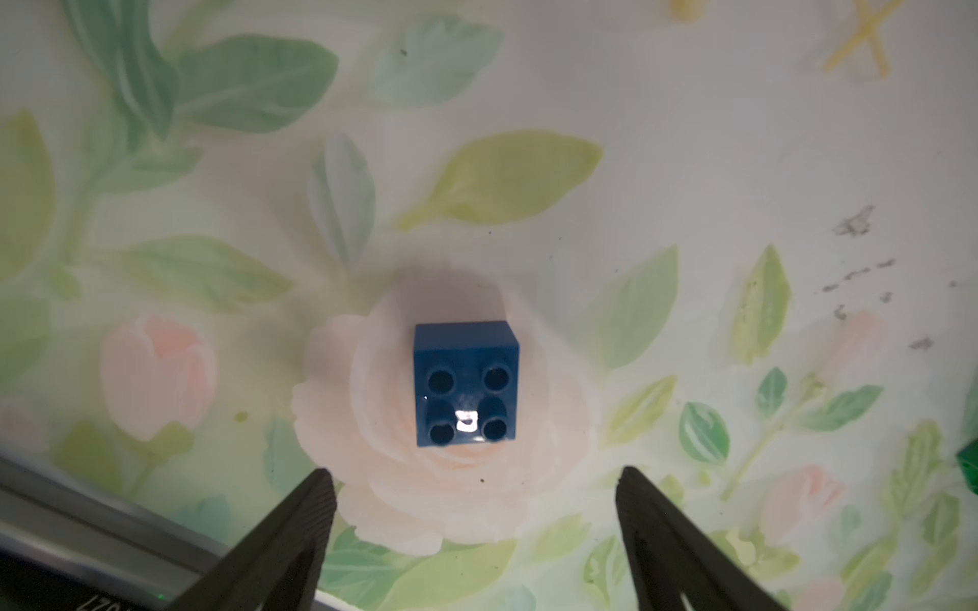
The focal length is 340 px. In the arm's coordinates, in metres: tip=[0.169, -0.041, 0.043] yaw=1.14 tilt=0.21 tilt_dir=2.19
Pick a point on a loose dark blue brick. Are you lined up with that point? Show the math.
Loose dark blue brick: at (465, 386)
Going straight down, the gripper lands at: (473, 446)
Gap right in the picture ≈ -0.002 m
Gap up in the picture ≈ 0.020 m
Picture right, in the arm's axes = (cos(yaw), sin(yaw)) = (cos(1.14), sin(1.14)) = (0.418, 0.909)
Picture up, in the arm's axes = (-sin(yaw), cos(yaw)) = (-0.909, 0.418)
Move = gap right * picture right + gap up * picture up = -0.002 * (0.418, 0.909) + 0.020 * (-0.909, 0.418) = (-0.019, 0.007) m
Target = tip + move = (0.169, -0.041) + (-0.019, 0.007) = (0.150, -0.034) m
Length of the move = sqrt((-0.019)^2 + 0.007^2) = 0.02025 m
Lined up (within 0.02 m)? 0.02025 >= 0.02, so no
